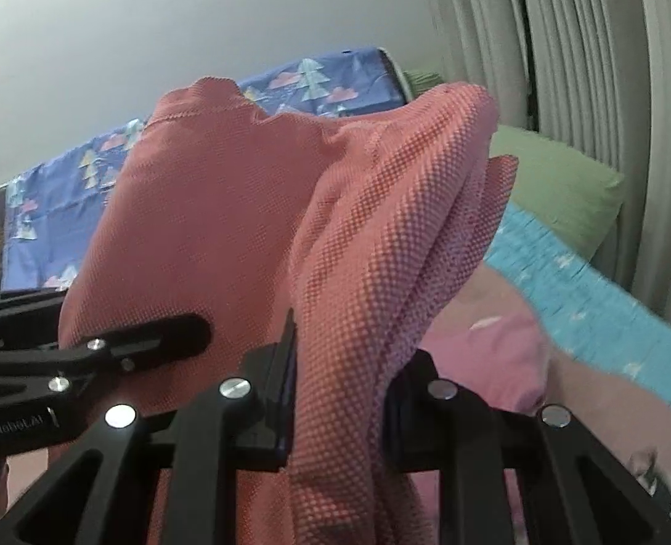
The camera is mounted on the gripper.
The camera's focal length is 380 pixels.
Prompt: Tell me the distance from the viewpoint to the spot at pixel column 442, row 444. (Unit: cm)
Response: 7.3 centimeters

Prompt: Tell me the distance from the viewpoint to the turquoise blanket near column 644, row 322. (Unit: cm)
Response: 33.4 centimeters

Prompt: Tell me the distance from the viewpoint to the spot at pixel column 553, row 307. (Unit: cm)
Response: 44.5 centimeters

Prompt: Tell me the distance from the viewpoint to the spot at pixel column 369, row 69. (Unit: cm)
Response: 101.3 centimeters

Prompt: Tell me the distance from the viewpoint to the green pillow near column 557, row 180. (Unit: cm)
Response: 58.5 centimeters

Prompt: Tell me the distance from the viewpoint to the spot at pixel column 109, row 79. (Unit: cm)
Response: 107.4 centimeters

